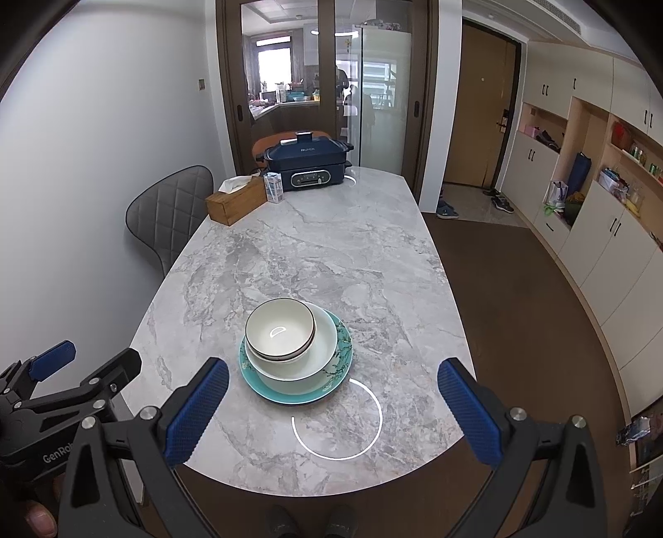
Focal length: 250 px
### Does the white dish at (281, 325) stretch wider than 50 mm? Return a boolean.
true

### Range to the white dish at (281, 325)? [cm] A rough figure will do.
Estimated at 41 cm.

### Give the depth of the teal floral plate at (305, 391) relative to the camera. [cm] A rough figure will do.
Its depth is about 39 cm.

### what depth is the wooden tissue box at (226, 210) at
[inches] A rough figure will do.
The depth is 30 in.

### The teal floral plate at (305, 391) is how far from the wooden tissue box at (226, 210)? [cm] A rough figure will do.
Looks like 65 cm.

